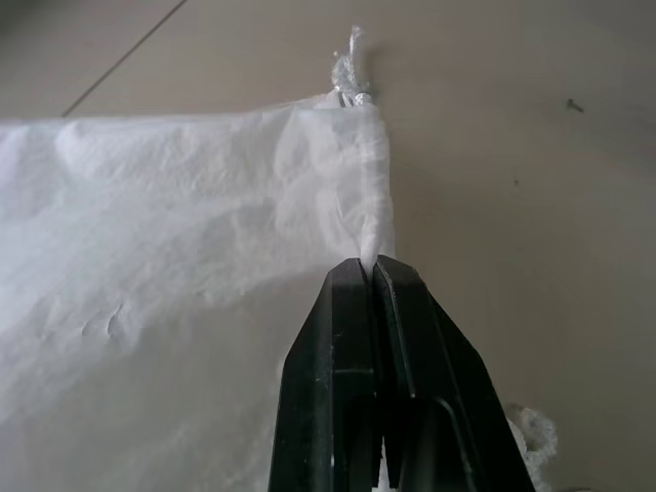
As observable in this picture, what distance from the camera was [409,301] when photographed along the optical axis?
0.235 ft

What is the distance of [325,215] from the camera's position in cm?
12.1

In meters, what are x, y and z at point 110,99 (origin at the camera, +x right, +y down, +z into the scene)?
(-0.100, -0.068, 0.183)

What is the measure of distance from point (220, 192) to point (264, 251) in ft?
0.11

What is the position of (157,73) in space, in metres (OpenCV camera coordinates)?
(-0.083, -0.085, 0.196)

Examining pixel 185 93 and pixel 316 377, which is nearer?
pixel 316 377

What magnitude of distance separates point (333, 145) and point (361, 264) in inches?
2.40

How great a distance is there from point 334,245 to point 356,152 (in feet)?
0.11

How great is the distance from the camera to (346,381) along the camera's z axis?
5.9 centimetres

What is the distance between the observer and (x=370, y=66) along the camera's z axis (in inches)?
7.54

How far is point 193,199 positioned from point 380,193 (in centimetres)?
6.7

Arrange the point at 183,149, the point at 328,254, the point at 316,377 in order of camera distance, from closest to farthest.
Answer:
the point at 316,377 → the point at 328,254 → the point at 183,149

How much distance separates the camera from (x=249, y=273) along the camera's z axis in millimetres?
116

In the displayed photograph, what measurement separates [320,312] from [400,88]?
140 millimetres

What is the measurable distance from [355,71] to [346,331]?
0.508 feet

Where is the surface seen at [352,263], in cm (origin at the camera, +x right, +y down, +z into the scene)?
(0.5, 0.4, 9.1)

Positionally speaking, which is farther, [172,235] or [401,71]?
[401,71]

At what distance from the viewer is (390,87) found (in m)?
0.18

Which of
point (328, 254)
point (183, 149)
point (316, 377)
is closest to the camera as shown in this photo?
point (316, 377)

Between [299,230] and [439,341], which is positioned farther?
[299,230]

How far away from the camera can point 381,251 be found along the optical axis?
0.317ft

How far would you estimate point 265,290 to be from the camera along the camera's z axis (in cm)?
11.2

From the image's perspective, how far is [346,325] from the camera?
0.223 feet
